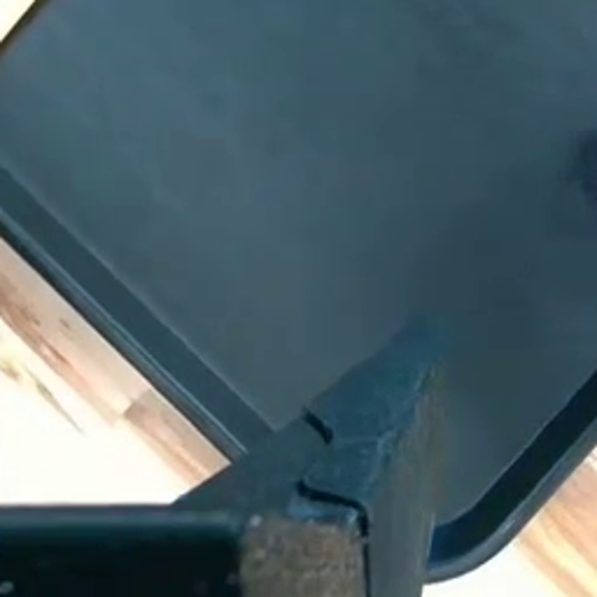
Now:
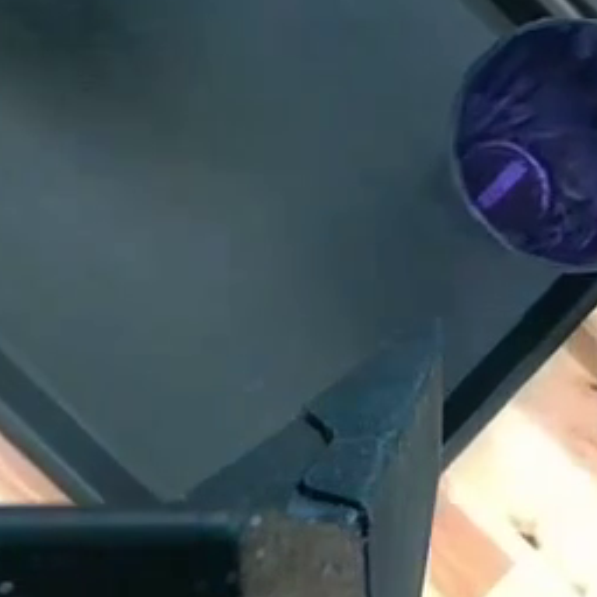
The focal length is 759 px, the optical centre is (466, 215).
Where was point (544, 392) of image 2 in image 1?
out of view
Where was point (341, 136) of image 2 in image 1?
[481, 118]
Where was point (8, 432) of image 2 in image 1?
[181, 407]
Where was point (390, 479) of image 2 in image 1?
on the gripper
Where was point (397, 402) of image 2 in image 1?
on the gripper
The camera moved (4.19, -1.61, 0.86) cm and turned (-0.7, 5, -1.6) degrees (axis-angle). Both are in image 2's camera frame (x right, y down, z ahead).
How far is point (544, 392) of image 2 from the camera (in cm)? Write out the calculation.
In image 1: out of view, so can't triangulate
Estimated depth ≈ 42.1 cm
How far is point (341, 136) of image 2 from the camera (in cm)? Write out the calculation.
In image 1: (481, 118)
Lens distortion: small
Without the rotation = (481, 118) rotated by (0.7, -5, 1.6) degrees = (418, 108)
Disparity in x = 418 - 341 = 77 px
Pixels from centre = 418 - 466 = -48 px
Depth = (focal length · move right - pixels from centre · move ahead) / disparity = (759 · 4.19 - (-48) · 0.86) / 77 = (3180.21 - (-41.28)) / 77 = 3221.49 / 77 = 41.8 cm
